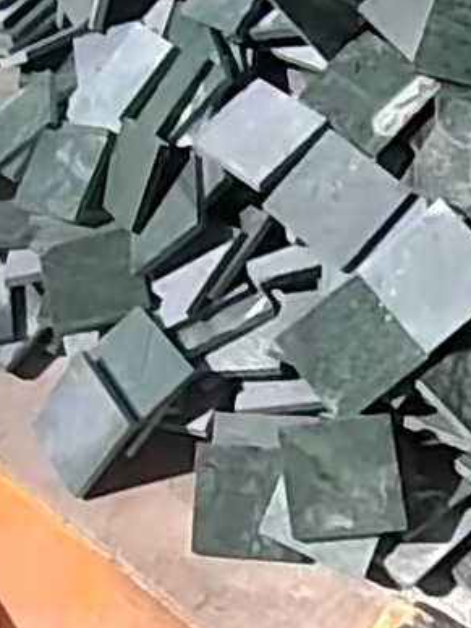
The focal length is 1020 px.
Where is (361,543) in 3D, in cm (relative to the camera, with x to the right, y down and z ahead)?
(5.4, 9.9, 46.1)

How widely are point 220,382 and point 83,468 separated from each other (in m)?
0.08

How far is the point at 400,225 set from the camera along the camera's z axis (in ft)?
1.55

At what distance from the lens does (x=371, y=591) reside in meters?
0.47

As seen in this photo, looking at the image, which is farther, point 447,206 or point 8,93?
point 8,93

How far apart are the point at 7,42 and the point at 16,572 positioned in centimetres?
39.3

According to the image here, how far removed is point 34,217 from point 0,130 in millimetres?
79

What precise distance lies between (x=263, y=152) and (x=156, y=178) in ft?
0.20

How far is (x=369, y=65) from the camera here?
0.50 meters

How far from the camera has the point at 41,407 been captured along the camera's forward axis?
516 mm

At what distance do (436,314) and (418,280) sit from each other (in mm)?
17

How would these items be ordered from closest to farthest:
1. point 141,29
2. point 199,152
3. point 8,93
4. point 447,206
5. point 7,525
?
1. point 447,206
2. point 199,152
3. point 141,29
4. point 8,93
5. point 7,525

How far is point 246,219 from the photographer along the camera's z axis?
0.51m

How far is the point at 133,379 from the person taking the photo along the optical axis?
497 mm

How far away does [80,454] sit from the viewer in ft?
1.62

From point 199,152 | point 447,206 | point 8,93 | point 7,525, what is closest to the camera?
point 447,206

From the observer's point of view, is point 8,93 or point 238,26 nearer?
point 238,26

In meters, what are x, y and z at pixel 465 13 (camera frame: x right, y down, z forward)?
(0.108, -0.142, 0.483)

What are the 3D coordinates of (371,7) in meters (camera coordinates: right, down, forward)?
(0.067, -0.150, 0.497)

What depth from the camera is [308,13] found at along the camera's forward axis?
49.4 centimetres

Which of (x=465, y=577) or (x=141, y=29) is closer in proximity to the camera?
(x=465, y=577)

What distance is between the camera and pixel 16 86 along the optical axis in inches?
25.11

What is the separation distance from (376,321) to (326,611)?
0.423 feet
